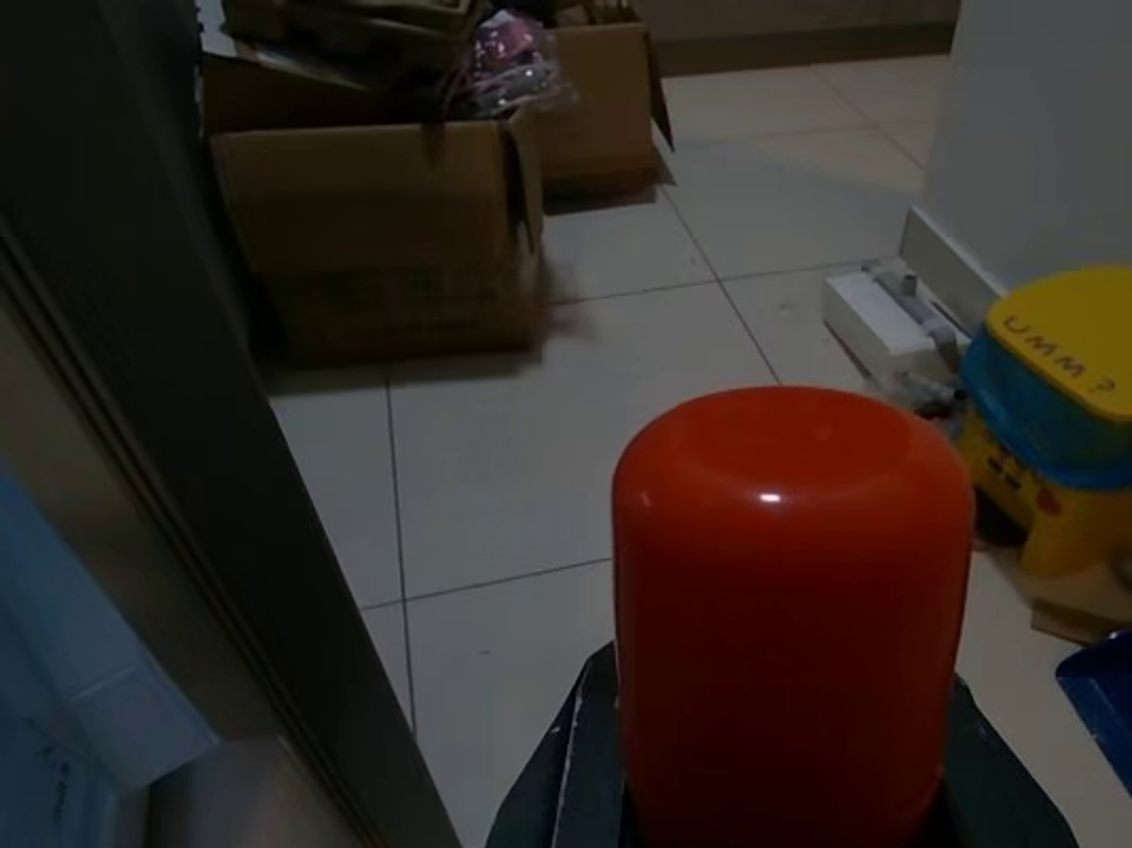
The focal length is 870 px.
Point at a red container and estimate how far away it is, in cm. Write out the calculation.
Position in the image: (792, 519)
Opposite edges: (618, 647), (955, 647)
Apparent size = 955 - 618 = 337 px
Real size ≈ 2.5 cm
Depth = focal length · real size / apparent size = 870 · 2.5 / 337 = 6.5 cm
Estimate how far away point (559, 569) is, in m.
1.002
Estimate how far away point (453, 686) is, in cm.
89.5
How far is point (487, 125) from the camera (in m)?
1.049
